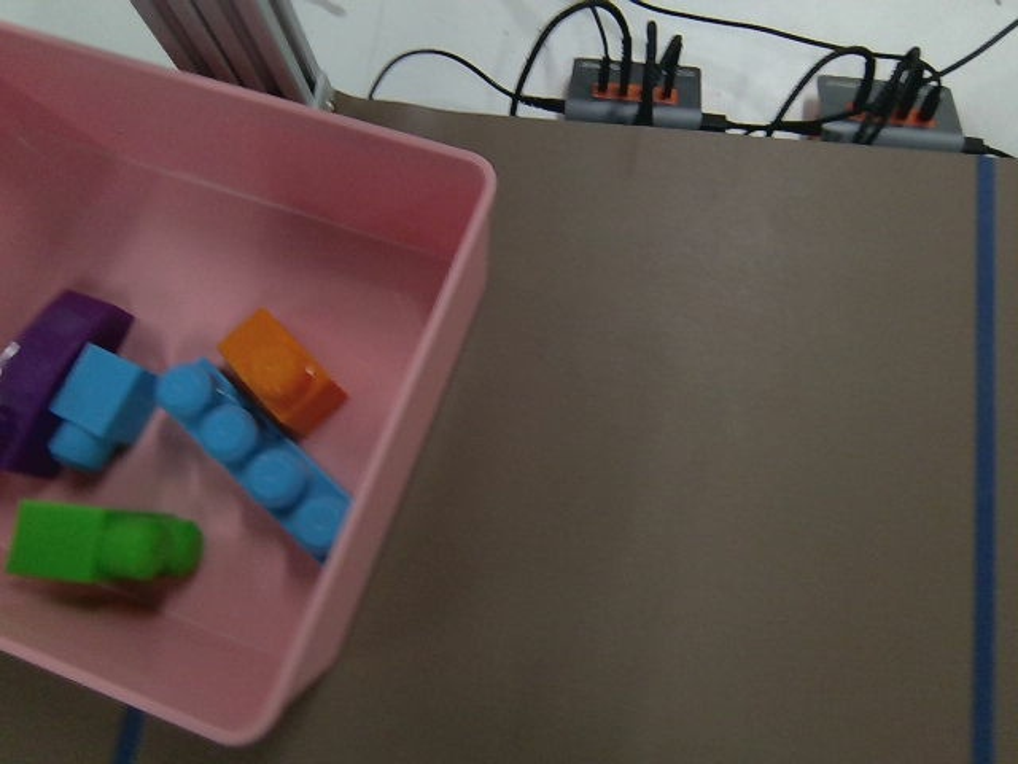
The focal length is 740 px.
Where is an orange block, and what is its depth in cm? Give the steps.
Location: (283, 378)
Edges: (237, 328), (321, 417)
Span in the image = √((321 - 237)² + (417 - 328)²) = 122 px
Actual span ≈ 6.1 cm
Depth = focal length · actual span / span in the image = 740 · 6.1 / 122 = 37.0 cm
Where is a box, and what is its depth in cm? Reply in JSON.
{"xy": [188, 199], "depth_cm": 41.7}
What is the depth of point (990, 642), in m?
0.34
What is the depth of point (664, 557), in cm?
35.9
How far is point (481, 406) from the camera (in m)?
0.38
